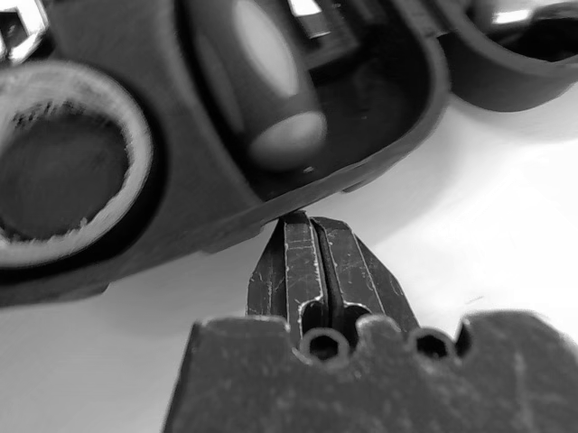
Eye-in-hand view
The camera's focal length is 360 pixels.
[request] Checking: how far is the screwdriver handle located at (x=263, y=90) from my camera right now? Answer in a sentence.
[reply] The depth of the screwdriver handle located at (x=263, y=90) is 0.111 m.
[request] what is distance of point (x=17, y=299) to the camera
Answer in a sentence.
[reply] Seen from the camera, point (x=17, y=299) lies at a depth of 0.086 m.
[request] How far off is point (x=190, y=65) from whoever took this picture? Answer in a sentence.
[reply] The distance between the lens and point (x=190, y=65) is 0.103 m.
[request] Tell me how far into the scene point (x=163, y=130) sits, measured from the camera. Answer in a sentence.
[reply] From the lens, point (x=163, y=130) is about 0.098 m away.
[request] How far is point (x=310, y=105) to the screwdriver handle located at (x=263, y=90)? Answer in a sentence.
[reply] Measured in 3D, the distance from point (x=310, y=105) to the screwdriver handle located at (x=263, y=90) is 0.016 m.
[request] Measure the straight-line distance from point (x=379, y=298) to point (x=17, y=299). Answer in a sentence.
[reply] distance from point (x=379, y=298) to point (x=17, y=299) is roughly 0.085 m
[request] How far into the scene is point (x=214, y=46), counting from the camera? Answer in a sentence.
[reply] The depth of point (x=214, y=46) is 0.101 m.
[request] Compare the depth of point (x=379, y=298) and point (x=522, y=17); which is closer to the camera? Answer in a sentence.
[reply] In the comparison between point (x=379, y=298) and point (x=522, y=17), the closer to the camera is point (x=379, y=298).
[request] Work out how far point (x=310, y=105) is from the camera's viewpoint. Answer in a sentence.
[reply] From the viewpoint of this photo, point (x=310, y=105) is 0.115 m away.
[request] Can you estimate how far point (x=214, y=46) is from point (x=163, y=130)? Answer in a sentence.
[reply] Measured in 3D, the distance from point (x=163, y=130) to point (x=214, y=46) is 0.028 m.
